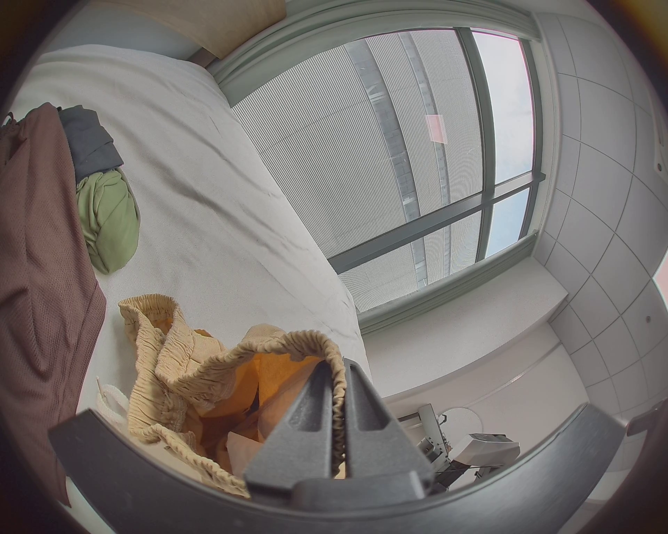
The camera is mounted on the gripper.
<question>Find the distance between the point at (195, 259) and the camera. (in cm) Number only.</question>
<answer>27.7</answer>
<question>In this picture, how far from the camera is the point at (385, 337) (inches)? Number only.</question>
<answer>81.4</answer>
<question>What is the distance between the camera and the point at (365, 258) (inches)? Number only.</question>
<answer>58.1</answer>
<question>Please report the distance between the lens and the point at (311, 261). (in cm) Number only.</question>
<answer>97.6</answer>
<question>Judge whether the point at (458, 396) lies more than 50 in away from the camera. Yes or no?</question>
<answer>yes</answer>
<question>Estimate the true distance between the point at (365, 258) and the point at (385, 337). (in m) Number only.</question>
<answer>1.165</answer>
